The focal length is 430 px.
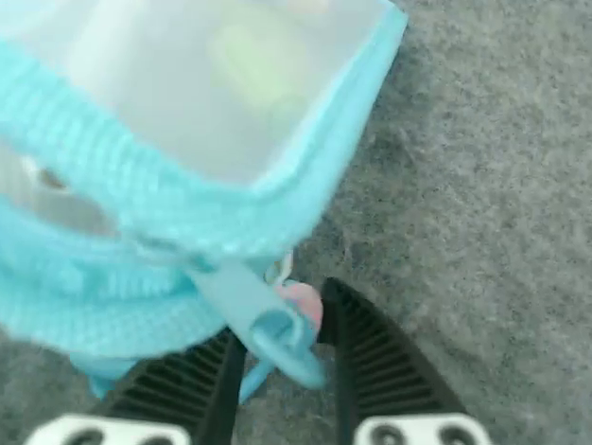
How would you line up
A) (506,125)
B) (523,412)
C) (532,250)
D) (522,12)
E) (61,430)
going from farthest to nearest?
(522,12)
(506,125)
(532,250)
(523,412)
(61,430)

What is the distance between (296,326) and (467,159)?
0.13 metres

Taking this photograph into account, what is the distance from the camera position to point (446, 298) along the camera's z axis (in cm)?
16.5

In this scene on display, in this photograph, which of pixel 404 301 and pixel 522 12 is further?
pixel 522 12

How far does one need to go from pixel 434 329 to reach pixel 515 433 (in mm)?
44

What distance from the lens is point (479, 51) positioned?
0.688ft

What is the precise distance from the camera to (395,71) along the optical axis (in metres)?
0.20

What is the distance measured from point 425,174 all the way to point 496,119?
4.7cm

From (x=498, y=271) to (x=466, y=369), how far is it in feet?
0.14

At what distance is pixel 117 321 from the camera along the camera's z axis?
8.5cm

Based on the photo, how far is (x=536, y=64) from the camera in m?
0.21

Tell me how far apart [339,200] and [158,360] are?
10.5 cm

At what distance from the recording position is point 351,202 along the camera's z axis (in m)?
0.18

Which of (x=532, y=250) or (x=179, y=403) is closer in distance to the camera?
(x=179, y=403)

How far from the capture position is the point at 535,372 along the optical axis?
15.7cm

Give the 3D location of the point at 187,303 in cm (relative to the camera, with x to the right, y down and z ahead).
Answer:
(-2.4, 1.8, 9.4)

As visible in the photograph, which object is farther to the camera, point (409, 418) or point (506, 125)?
point (506, 125)

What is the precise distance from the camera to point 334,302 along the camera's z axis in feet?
0.39

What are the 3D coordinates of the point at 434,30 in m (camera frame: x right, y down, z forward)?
(0.069, -0.096, 0.212)

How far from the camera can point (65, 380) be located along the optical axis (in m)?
0.15

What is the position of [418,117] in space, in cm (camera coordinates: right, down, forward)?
(5.6, -4.8, 19.4)

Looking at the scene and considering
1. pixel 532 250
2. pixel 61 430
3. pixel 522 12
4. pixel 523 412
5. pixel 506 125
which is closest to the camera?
pixel 61 430

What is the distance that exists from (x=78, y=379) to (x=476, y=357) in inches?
5.57
